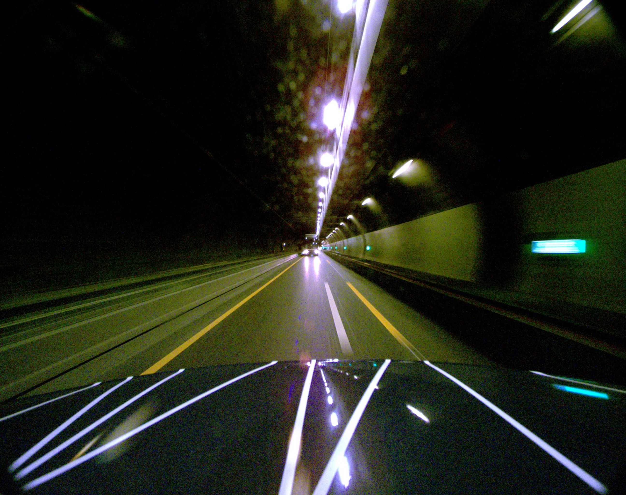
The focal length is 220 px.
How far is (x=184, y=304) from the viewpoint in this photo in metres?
5.40

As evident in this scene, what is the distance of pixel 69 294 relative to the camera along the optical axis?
8.56m

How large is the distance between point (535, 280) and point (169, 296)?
37.9 ft

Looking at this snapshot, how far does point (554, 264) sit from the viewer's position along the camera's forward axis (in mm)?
5536

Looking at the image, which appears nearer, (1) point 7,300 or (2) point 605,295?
(2) point 605,295

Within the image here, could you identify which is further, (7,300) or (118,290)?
(118,290)

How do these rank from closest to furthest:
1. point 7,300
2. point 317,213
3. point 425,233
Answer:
point 7,300 → point 425,233 → point 317,213

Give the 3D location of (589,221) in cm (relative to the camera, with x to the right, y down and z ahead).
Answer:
(605, -62, 483)

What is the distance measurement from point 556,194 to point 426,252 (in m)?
6.84

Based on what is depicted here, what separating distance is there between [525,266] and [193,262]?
20.9m

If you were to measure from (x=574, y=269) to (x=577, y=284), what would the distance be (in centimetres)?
37

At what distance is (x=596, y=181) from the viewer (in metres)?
4.57

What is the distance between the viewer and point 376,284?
31.9 ft

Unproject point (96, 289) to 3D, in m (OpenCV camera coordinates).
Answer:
(-9.41, 1.70, 9.50)

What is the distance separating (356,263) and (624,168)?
17.2 meters

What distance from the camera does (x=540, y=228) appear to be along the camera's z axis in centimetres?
590

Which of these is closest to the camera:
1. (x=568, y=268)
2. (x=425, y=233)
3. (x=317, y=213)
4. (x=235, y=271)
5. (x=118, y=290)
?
(x=568, y=268)

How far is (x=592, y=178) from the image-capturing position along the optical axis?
15.1ft

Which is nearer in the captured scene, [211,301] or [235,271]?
[211,301]

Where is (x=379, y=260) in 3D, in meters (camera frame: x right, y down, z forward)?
(6.07, 0.96, 20.38)

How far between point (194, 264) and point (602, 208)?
22.2m

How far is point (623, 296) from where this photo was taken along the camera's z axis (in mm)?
4247

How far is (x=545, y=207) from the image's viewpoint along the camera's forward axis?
5.69 m
